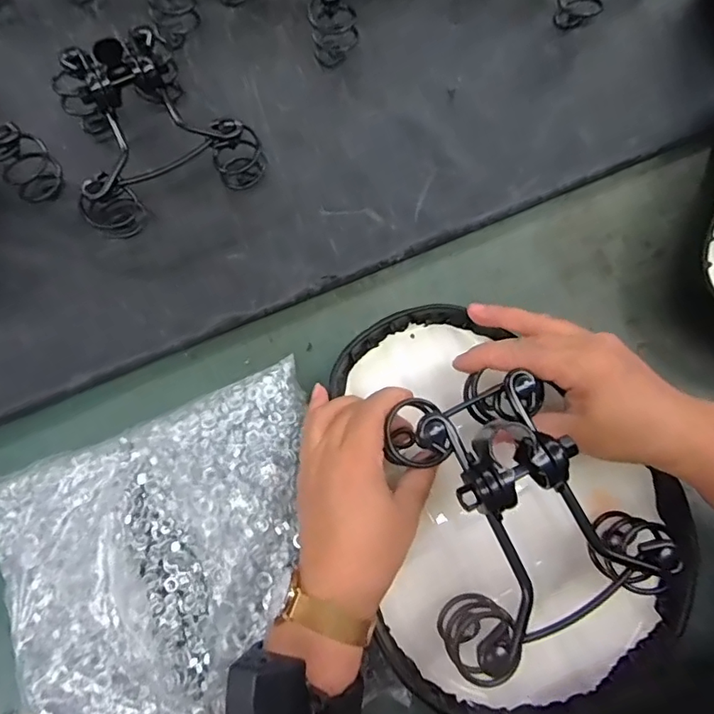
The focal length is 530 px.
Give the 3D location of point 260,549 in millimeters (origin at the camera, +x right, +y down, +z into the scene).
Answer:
(-69, 137, 376)

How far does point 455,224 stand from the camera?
0.475 meters

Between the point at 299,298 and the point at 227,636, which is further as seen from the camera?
the point at 299,298

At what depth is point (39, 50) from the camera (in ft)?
1.696

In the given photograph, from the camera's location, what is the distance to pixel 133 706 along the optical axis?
0.351 meters

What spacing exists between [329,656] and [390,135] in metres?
0.433

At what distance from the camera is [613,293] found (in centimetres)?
47.4

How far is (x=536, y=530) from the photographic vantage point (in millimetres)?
367

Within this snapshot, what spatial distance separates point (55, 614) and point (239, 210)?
34.5 cm

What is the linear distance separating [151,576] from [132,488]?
6.4cm

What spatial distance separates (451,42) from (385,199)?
0.194 meters

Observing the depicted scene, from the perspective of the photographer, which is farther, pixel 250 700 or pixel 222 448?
pixel 222 448

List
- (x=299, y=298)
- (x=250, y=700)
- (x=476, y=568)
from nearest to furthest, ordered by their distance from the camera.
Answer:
1. (x=250, y=700)
2. (x=476, y=568)
3. (x=299, y=298)

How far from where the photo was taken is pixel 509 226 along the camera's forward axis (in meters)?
0.491

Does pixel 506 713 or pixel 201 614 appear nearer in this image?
pixel 506 713

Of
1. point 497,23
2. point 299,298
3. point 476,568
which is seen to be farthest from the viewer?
point 497,23

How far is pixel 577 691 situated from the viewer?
34.5 centimetres

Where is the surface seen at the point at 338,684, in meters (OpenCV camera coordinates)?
(-0.010, 0.174, 0.281)

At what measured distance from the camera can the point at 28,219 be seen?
0.469m

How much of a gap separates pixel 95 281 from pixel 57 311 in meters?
0.040

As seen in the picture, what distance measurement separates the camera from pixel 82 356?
434mm

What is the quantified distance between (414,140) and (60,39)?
0.362 m

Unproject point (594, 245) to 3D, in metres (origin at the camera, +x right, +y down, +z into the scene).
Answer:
(0.217, -0.102, 0.485)
